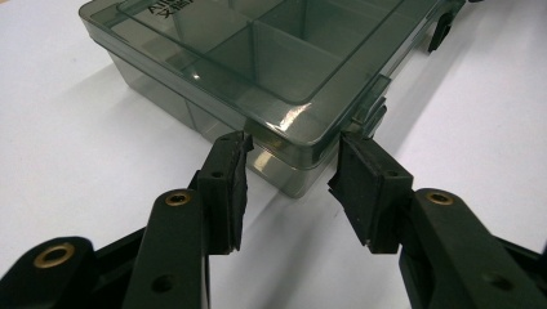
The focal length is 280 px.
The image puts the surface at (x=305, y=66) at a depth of 10.3 centimetres.
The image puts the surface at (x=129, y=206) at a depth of 12.5 centimetres.
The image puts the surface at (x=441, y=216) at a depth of 6.2 centimetres.
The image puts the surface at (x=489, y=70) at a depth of 18.0 centimetres.
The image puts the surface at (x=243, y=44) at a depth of 11.2 centimetres.
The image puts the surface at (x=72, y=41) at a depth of 19.5 centimetres.
